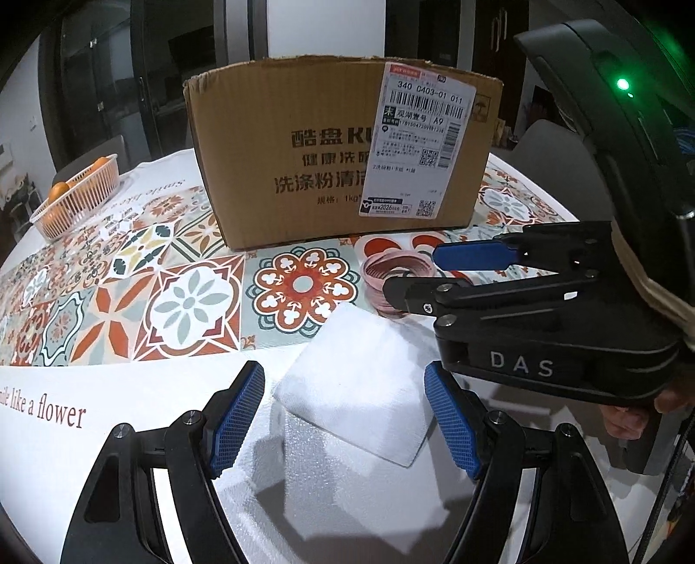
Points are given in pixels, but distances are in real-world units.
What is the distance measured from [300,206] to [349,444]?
166 millimetres

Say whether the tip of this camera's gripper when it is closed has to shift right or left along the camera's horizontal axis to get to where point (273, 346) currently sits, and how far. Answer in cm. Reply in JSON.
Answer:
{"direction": "left", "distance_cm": 4.3}

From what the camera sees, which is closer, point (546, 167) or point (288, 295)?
point (288, 295)

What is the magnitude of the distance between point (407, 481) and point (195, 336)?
0.156 meters

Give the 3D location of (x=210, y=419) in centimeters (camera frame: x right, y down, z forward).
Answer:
(-4.4, 4.1, 7.3)

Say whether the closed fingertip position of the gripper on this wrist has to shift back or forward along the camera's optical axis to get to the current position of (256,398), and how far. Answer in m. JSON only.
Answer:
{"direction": "back", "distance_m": 0.026}

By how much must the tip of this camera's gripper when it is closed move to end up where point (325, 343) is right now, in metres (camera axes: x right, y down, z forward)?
(-0.011, -0.006, 0.028)

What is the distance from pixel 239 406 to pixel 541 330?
0.335 feet

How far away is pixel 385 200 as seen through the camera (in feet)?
0.672

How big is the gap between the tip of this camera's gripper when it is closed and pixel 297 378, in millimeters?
31

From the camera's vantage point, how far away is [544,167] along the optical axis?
379 mm

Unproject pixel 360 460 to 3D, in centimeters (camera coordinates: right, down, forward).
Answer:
(0.8, 8.1, 11.3)

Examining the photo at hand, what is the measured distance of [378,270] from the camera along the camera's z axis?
180mm

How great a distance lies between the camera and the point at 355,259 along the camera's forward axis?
0.691 ft

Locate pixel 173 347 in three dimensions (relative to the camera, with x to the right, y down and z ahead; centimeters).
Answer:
(-11.6, 3.6, 15.3)

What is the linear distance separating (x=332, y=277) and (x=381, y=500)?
14.9 cm

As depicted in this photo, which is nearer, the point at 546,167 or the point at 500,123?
the point at 546,167

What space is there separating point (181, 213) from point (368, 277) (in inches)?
10.12

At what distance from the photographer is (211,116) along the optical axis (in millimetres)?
127

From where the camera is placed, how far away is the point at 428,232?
0.780ft

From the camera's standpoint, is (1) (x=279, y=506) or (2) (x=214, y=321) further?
(2) (x=214, y=321)

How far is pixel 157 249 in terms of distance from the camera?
22.8 centimetres

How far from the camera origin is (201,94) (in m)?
0.113

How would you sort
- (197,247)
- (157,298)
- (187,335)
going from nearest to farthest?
(187,335) < (157,298) < (197,247)

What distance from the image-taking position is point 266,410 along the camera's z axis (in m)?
0.130

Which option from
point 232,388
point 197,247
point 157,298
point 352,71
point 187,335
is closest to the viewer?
point 232,388

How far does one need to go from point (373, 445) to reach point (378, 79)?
0.703 ft
